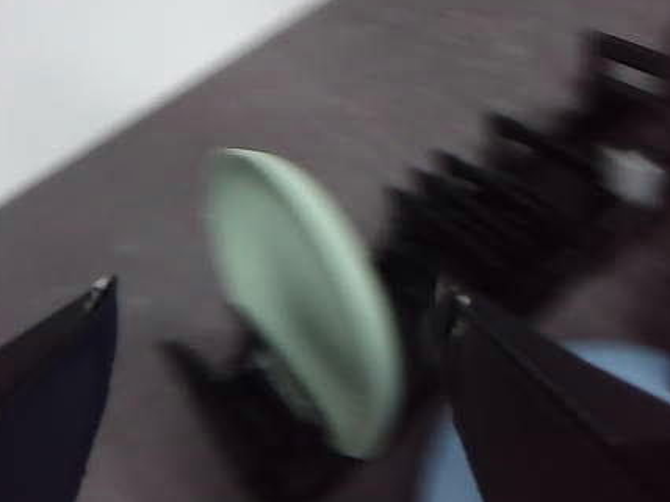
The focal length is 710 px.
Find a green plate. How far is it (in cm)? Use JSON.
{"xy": [304, 301], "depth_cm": 46.3}
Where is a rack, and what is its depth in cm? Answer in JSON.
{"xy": [515, 207], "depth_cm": 46.0}
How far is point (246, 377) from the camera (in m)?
0.50
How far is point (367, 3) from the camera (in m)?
0.83
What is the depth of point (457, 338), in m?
0.12
